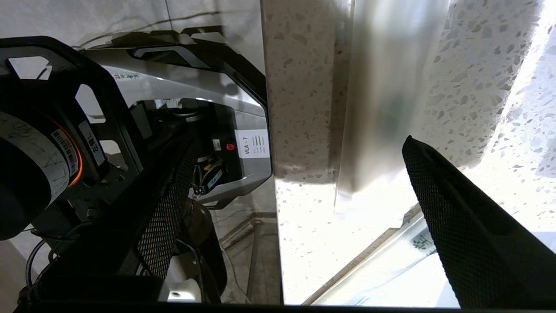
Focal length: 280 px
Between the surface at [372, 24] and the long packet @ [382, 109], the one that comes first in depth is the surface at [372, 24].
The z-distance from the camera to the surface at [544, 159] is 6.1 in.
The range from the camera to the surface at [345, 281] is 8.6 in.
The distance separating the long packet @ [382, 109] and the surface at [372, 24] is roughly 1.6 in.
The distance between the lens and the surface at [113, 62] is 29.8 in.
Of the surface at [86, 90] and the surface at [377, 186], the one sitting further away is the surface at [86, 90].
